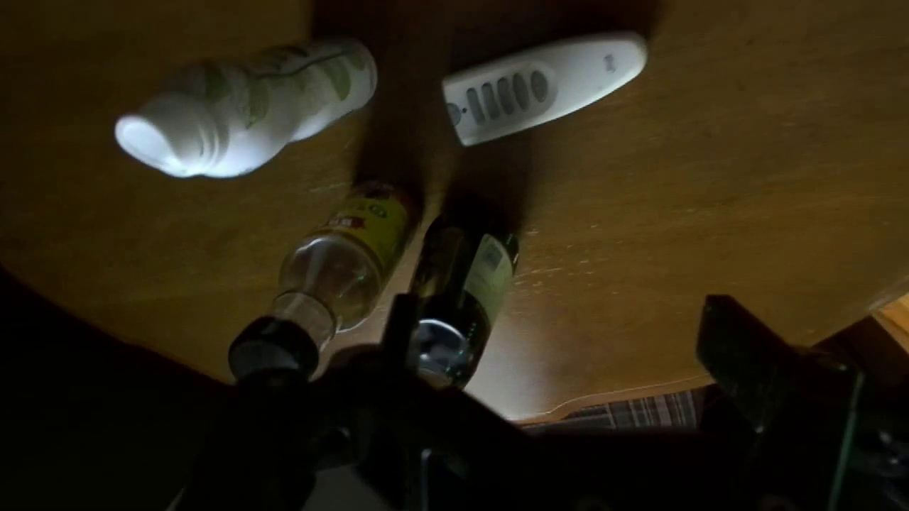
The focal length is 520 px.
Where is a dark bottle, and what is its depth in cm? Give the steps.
Position in the image: (469, 256)
Opposite edges: (411, 283), (499, 309)
Size in pixels = √((499 - 411)² + (309 - 283)²) = 92 px
Real size ≈ 6.0 cm
Distance from the camera = focal length × real size / size in pixels = 520 × 6.0 / 92 = 33.9 cm
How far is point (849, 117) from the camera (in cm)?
33.9
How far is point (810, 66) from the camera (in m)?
0.33
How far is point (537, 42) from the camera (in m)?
0.35
